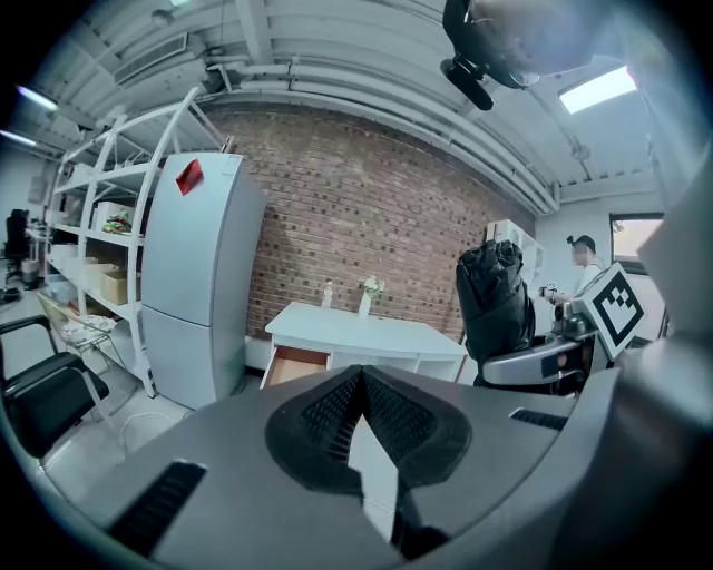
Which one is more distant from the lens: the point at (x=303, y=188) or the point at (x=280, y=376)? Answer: Looks like the point at (x=303, y=188).
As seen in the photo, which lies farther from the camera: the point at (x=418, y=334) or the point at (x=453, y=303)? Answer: The point at (x=453, y=303) is farther.
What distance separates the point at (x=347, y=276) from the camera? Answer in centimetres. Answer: I'd estimate 136 cm.
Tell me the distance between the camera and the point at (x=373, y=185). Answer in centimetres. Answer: It's 132 cm away.
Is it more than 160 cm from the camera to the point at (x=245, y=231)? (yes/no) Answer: No.
